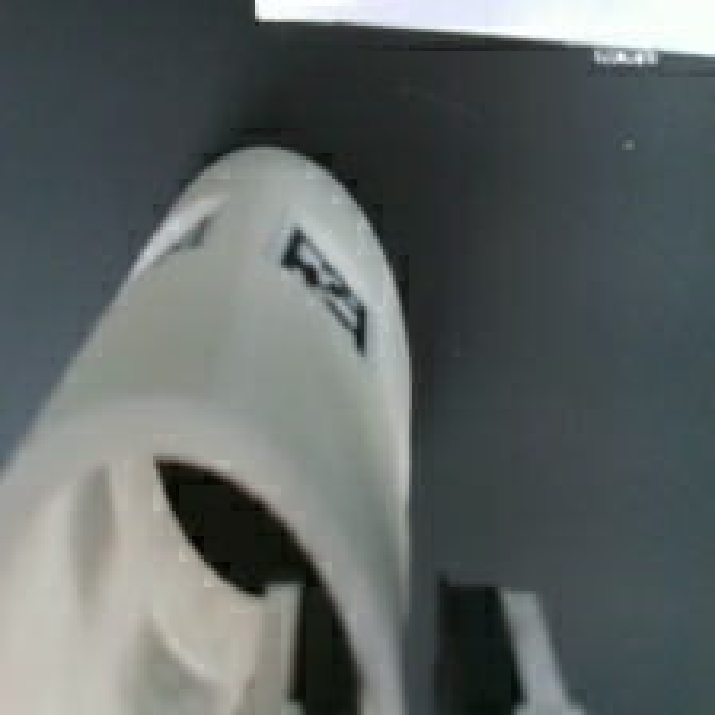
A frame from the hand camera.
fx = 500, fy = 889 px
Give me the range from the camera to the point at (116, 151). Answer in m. 0.15 m
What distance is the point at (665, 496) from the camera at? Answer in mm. 175 mm
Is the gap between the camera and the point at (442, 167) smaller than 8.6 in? yep
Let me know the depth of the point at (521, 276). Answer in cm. 16 cm
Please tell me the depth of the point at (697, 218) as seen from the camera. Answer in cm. 16 cm
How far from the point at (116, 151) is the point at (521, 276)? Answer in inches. 5 in
